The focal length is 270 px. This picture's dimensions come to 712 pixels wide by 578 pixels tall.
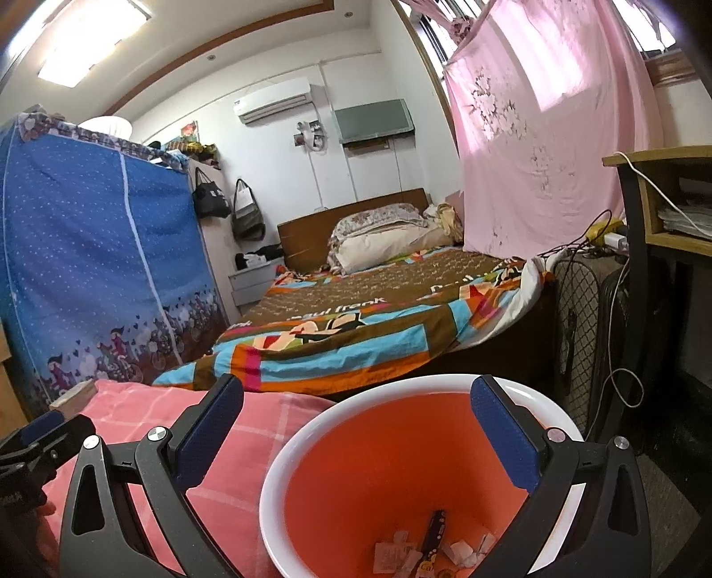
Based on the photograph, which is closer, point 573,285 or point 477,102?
point 573,285

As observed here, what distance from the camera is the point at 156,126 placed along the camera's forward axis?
87.41 inches

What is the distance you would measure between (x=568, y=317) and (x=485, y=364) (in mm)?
240

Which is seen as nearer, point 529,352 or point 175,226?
point 529,352

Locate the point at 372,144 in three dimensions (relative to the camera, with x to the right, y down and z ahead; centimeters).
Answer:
(19.2, -145.8, 233.6)

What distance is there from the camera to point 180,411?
0.922 feet

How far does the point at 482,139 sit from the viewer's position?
3.863ft

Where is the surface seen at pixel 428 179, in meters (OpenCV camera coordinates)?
(0.707, -1.093, 2.330)

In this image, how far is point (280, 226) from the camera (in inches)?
96.36

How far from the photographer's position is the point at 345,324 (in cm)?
83.2

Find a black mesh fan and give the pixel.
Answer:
(574, 329)

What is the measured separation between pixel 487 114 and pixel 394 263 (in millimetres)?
1113

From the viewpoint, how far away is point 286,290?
184.0cm

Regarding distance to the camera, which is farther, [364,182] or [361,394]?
[364,182]

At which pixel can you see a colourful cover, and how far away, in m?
(356, 329), 0.632 m

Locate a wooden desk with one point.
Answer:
(659, 214)

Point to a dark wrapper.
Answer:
(434, 531)

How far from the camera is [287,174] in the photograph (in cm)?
240.8

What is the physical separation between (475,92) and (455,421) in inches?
61.66

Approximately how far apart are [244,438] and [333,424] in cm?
10.0

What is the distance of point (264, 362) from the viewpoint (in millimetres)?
617
